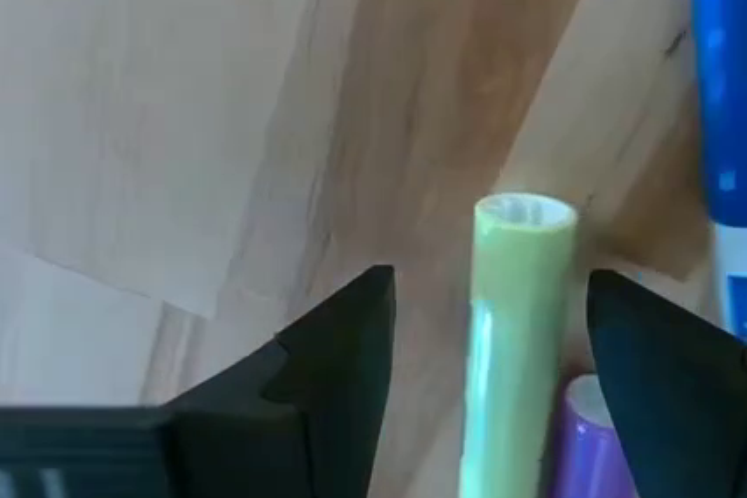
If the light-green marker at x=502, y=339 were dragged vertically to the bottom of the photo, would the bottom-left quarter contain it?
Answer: no
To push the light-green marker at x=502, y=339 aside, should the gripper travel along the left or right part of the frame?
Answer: right
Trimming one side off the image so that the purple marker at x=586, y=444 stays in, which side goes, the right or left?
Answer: left
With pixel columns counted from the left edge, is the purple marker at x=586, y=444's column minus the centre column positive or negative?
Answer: positive
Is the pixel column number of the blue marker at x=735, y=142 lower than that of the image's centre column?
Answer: no
